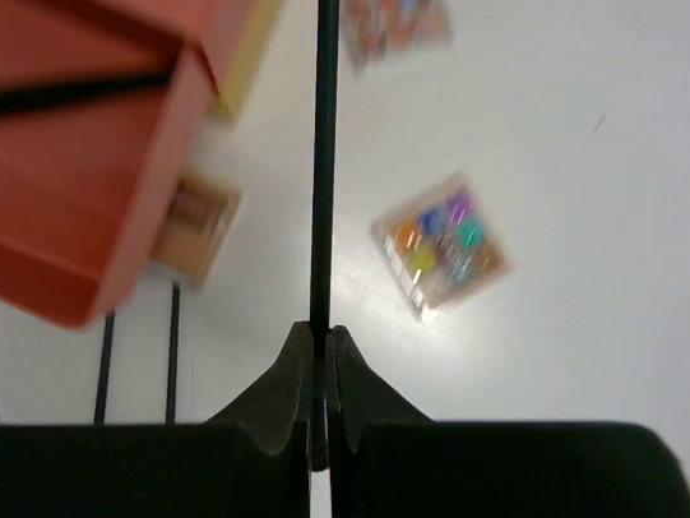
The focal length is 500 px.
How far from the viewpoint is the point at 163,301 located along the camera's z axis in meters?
0.313

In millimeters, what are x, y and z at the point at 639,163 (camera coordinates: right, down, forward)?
(203, -65, 349)

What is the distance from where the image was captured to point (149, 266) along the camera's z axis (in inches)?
12.20

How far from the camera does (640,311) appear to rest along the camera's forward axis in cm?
35.3

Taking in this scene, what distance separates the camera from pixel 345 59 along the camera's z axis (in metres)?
0.320

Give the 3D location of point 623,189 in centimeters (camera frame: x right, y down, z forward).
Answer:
(19.1, -4.8, 34.8)

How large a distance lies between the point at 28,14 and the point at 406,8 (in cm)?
21.4

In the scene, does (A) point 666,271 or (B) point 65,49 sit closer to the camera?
(B) point 65,49

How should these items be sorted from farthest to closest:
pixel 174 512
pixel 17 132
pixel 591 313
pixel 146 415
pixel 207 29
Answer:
pixel 591 313, pixel 146 415, pixel 17 132, pixel 207 29, pixel 174 512

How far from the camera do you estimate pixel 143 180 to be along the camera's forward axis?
0.600 ft

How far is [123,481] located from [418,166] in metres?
0.314

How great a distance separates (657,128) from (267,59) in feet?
0.884

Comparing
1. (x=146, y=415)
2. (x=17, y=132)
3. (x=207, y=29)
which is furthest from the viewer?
(x=146, y=415)

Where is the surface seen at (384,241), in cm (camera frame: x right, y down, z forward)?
(2.5, -1.1, 32.7)

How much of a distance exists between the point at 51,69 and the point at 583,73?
12.61 inches

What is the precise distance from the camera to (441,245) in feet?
1.084

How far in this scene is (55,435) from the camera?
3.3 cm

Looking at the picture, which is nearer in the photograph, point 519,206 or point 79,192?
point 79,192

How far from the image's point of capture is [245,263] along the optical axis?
0.318 meters

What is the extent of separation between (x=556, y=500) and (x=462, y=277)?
0.309 meters

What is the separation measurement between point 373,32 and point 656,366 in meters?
0.300

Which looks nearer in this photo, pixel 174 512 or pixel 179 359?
pixel 174 512

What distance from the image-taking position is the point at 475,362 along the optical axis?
1.113 feet
